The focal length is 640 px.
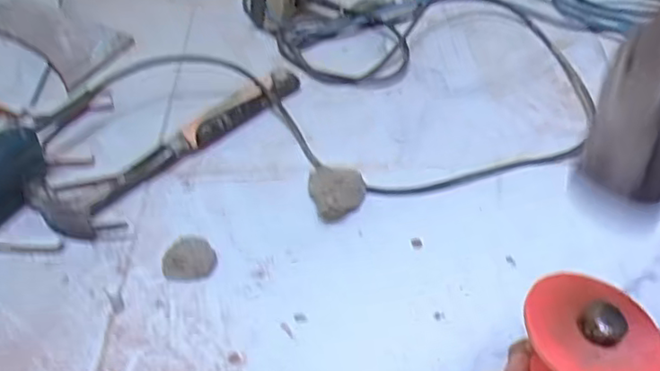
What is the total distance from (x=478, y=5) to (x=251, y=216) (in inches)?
16.68

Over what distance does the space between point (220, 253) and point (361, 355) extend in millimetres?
158

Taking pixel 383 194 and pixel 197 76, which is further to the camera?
pixel 197 76

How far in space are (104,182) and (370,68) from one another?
0.309 meters

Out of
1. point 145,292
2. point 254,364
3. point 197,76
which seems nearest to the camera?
point 254,364

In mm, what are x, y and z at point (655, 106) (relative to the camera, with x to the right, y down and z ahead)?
(112, -27, 218)

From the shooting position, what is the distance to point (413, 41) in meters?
0.769

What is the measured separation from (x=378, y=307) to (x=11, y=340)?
0.294 m

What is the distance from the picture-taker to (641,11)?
2.710 ft

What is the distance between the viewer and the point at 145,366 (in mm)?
506

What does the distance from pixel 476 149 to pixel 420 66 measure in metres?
0.137

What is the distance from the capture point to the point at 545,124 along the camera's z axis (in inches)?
27.01

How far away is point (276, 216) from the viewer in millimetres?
604

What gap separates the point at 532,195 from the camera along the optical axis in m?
0.608

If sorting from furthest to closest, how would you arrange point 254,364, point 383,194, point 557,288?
point 383,194 → point 254,364 → point 557,288

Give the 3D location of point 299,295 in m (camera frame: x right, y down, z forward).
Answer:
(-0.026, 0.092, 0.542)

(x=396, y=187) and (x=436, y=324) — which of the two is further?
(x=396, y=187)

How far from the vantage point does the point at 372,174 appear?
0.624 m

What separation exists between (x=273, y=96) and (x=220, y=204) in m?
0.137

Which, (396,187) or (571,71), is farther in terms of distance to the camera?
(571,71)

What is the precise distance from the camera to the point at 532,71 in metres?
0.730

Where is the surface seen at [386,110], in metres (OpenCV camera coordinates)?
(0.061, -0.080, 0.695)

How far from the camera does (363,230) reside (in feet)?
1.924
